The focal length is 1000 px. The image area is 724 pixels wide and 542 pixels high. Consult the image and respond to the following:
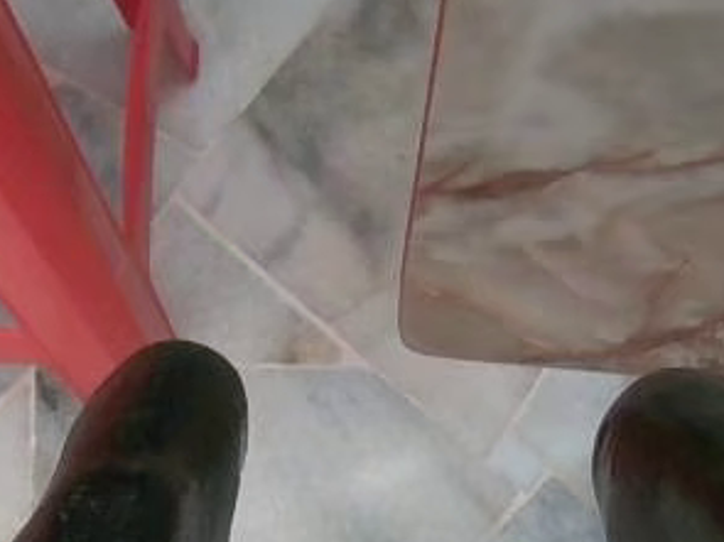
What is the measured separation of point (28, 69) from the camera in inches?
17.49

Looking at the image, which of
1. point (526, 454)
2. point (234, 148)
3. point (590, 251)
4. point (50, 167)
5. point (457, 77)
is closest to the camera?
point (457, 77)

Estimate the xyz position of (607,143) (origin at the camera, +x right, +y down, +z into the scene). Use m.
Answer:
(0.077, -0.039, 0.320)

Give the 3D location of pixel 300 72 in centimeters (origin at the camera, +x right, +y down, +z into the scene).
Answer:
(-5.2, -16.2, 84.9)

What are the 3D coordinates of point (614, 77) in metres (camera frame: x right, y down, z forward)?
(0.072, -0.054, 0.292)

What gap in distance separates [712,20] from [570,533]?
488mm

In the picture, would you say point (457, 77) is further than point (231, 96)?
No

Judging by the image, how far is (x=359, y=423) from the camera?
716 mm

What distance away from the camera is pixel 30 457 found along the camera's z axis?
2.296 ft

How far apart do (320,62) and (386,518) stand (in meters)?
0.389

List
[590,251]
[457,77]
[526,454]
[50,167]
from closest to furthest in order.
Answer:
1. [457,77]
2. [590,251]
3. [50,167]
4. [526,454]

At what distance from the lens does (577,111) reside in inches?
12.06

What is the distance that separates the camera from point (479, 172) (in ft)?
1.115

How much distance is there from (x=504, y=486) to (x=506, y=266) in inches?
13.52

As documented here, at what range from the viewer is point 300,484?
0.694 meters

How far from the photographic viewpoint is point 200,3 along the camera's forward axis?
2.891 ft

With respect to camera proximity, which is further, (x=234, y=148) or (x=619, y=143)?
(x=234, y=148)

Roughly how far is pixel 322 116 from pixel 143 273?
248 mm

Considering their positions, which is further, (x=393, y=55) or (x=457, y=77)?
(x=393, y=55)

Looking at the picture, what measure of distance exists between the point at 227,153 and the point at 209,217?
0.195 ft

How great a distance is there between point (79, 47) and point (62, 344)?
348 millimetres

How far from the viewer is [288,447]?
70.6 cm

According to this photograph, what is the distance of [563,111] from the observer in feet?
1.007
